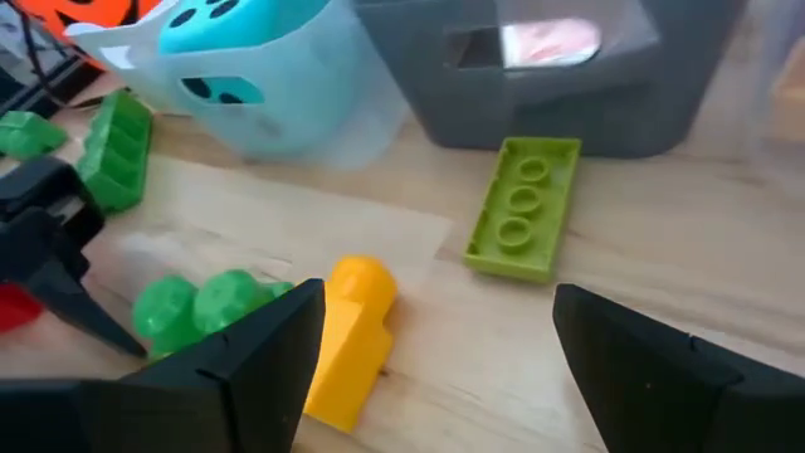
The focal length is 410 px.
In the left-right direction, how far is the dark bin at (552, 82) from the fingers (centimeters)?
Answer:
right by 5 cm
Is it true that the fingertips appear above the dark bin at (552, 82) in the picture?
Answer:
no
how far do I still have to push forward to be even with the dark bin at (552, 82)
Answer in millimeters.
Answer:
68 mm
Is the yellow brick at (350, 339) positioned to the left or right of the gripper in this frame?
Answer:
left
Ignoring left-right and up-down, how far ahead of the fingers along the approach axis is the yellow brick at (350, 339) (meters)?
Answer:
0.02 m
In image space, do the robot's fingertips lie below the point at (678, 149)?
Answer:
yes
